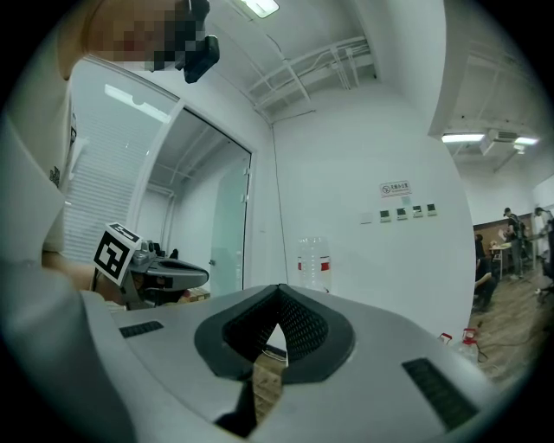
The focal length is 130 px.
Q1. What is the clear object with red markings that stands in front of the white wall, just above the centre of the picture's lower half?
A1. A large plastic bottle

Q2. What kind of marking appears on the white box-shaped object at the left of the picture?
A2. A black-and-white square code pattern

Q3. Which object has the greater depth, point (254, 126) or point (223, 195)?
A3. Point (223, 195)

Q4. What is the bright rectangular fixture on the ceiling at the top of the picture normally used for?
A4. Lighting the room

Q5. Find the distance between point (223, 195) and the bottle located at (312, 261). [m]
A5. 1.54 meters

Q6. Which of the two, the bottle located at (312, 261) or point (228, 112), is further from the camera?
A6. Point (228, 112)

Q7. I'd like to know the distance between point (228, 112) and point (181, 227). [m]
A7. 3.10 meters

